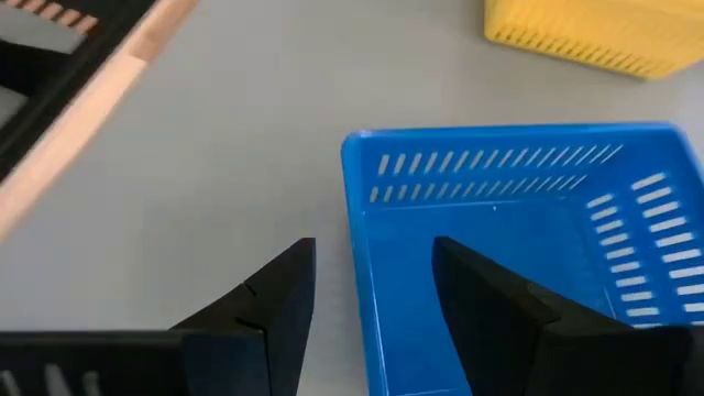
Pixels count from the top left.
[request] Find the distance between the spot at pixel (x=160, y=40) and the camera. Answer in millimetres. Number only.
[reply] 202
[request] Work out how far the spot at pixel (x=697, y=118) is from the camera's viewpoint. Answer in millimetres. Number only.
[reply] 231
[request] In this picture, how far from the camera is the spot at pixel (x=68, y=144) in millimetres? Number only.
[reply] 173
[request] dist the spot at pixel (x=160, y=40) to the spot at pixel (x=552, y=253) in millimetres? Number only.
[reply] 244
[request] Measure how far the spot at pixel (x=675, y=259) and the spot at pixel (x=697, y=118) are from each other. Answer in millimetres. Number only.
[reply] 136
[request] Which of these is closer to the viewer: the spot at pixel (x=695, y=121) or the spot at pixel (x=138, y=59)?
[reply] spot at pixel (x=138, y=59)
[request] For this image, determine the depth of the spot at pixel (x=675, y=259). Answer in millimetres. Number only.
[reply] 157
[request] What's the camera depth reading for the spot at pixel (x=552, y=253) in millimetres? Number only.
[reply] 185
